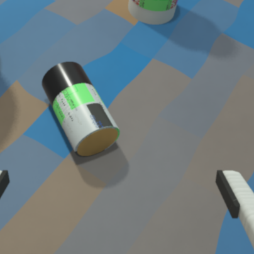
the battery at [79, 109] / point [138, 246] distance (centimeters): 9
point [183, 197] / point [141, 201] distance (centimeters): 3
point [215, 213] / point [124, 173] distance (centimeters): 7
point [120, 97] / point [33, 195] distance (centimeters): 10
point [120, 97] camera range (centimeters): 25
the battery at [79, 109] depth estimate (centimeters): 20
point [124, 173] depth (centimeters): 22
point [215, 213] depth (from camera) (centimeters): 21
